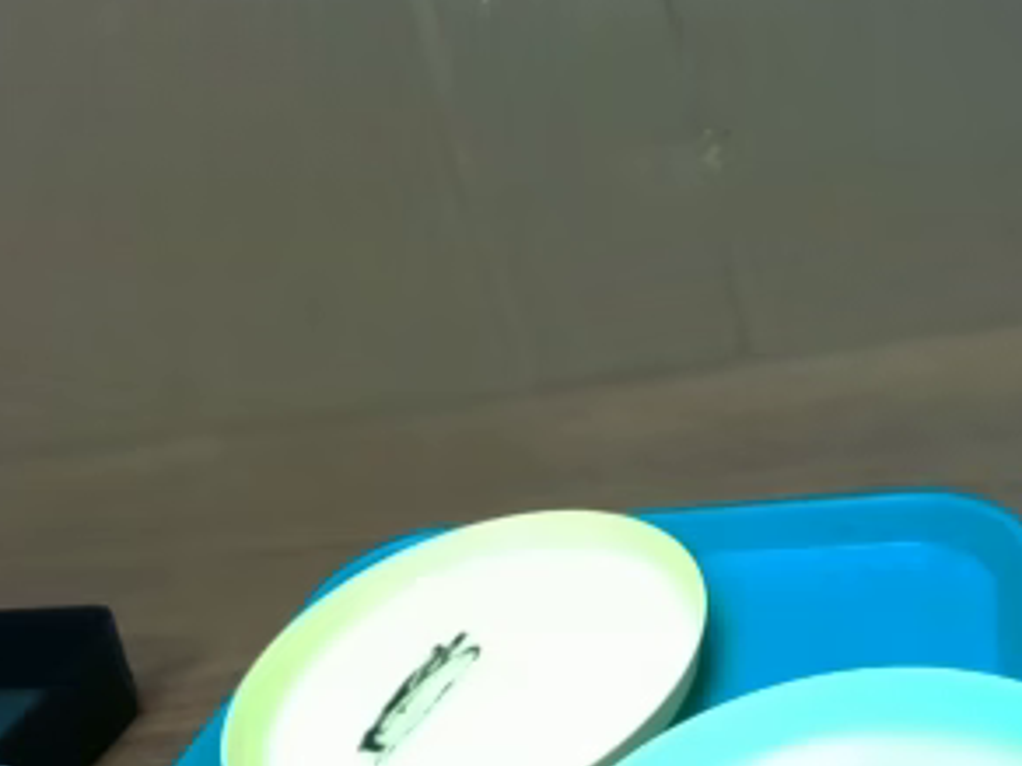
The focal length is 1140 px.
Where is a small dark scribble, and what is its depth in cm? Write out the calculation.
Position in the image: (425, 687)
Edge pixels: (368, 751), (468, 638)
Size in pixels = √((468 - 368)² + (751 - 638)²) = 151 px
Physical size ≈ 6.1 cm
Distance = focal length · physical size / size in pixels = 1140 · 6.1 / 151 = 46.1 cm
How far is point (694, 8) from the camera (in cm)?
56.6
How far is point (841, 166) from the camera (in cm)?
57.7
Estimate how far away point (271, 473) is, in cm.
69.3
